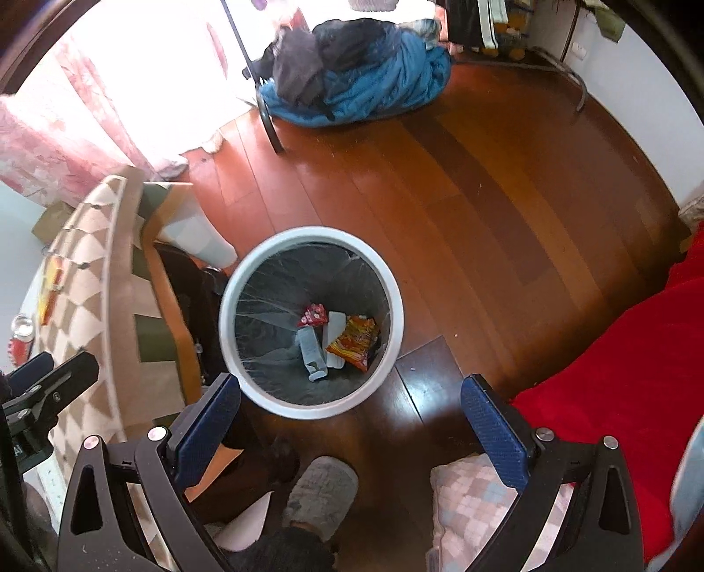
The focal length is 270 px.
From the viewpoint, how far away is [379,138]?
70.4 cm

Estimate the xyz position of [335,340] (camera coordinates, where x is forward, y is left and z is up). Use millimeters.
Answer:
(487, 24, -75)

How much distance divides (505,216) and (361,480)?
0.721 meters

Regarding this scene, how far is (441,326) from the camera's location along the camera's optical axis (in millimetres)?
561

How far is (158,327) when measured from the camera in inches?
12.71

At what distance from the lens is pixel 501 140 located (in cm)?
64.9

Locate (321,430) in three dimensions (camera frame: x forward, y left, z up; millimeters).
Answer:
(543, 60, -285)

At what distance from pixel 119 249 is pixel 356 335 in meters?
0.432

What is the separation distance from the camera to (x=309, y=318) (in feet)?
1.725

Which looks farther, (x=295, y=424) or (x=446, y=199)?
(x=446, y=199)

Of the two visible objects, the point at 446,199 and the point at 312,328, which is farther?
the point at 446,199

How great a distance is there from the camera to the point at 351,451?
0.523 meters

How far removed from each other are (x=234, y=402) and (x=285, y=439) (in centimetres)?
53.1

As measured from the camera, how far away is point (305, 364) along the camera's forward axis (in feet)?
1.619

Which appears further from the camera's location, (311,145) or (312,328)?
(311,145)

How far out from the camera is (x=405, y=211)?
0.636 m

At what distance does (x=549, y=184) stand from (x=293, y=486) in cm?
105.8

